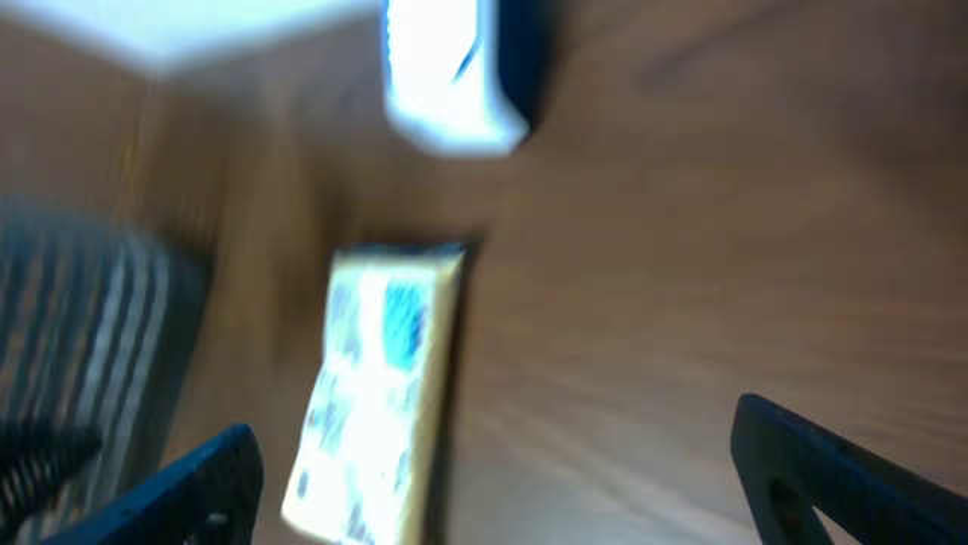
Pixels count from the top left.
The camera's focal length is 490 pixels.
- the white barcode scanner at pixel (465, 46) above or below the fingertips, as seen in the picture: above
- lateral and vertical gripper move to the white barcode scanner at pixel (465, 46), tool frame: left 1.0 centimetres, up 7.2 centimetres
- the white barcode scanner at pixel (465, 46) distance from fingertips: 25.4 centimetres
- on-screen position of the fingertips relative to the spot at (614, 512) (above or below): above
